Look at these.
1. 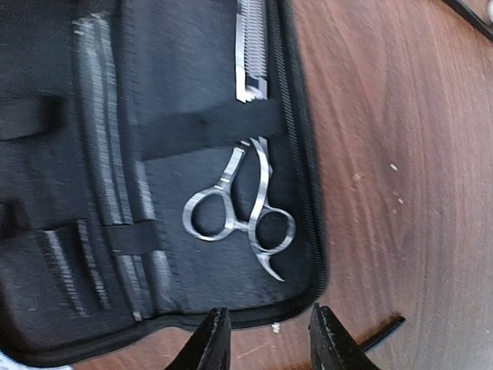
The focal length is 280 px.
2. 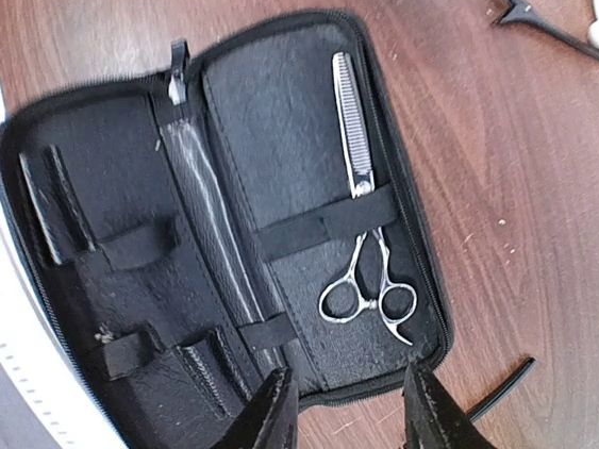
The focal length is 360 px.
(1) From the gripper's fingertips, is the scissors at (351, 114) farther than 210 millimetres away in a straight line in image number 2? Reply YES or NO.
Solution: NO
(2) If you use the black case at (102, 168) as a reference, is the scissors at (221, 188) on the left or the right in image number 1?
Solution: right
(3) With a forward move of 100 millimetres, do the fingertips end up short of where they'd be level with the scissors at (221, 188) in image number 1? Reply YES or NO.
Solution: NO
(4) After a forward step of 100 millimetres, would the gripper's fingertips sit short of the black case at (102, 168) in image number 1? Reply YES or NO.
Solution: NO
